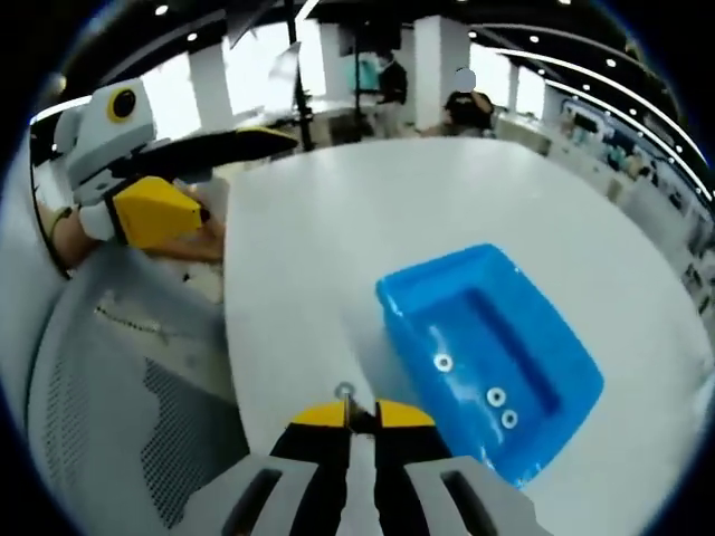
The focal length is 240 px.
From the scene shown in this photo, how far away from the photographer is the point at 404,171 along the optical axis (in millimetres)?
441

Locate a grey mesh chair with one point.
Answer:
[123,390]

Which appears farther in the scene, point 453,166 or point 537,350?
point 453,166

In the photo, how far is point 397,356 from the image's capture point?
185 millimetres

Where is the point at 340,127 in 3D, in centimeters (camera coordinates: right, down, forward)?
(-22.5, -169.0, 213.6)

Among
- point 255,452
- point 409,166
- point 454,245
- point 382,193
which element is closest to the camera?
point 255,452

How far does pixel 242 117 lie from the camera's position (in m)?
2.625

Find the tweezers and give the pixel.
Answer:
(351,404)

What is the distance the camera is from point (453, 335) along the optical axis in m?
0.191

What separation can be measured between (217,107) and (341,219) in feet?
12.889

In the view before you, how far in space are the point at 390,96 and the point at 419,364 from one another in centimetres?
222.2

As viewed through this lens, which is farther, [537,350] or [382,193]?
[382,193]

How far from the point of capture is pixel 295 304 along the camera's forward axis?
0.741ft

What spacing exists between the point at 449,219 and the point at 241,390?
1.076ft

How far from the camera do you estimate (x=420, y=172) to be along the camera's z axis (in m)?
0.438

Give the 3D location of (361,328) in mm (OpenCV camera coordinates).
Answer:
(0, 39, 205)

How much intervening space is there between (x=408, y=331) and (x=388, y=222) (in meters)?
0.205

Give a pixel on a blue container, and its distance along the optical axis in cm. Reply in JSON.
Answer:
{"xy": [526, 334], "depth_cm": 16.6}

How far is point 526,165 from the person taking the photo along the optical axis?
0.539 meters

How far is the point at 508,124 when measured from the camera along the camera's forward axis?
6.393ft
